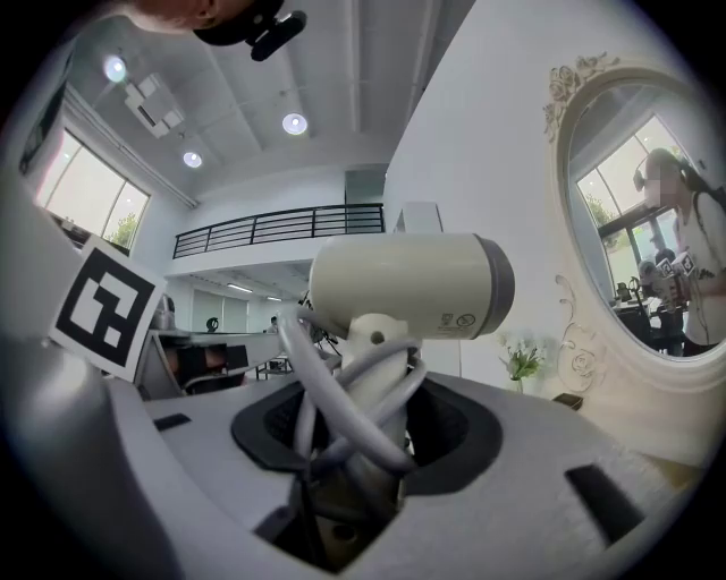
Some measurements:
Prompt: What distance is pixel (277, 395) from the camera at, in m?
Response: 0.062 m

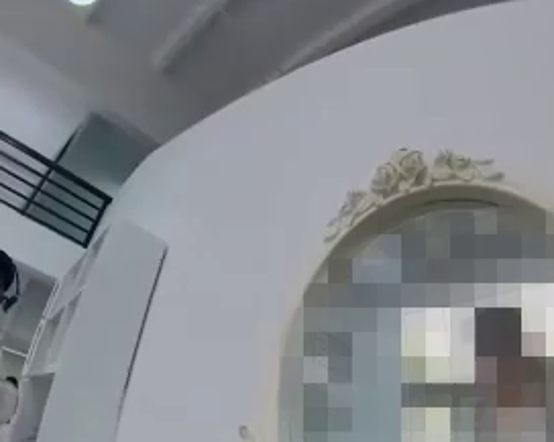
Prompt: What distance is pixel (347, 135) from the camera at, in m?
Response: 0.777 m

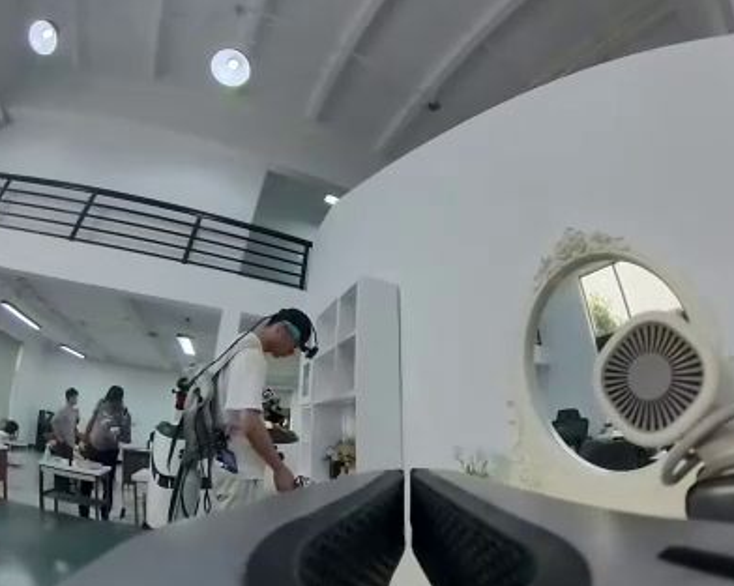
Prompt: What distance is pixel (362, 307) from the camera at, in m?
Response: 1.458 m

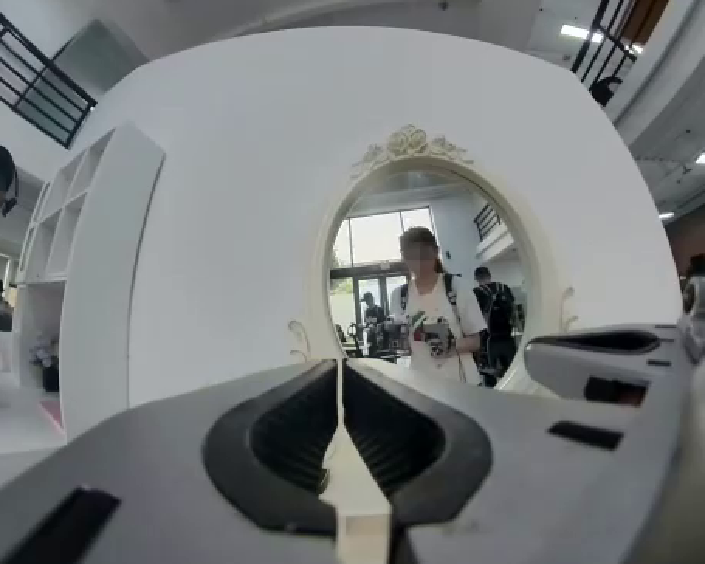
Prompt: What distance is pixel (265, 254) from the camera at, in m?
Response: 0.559 m

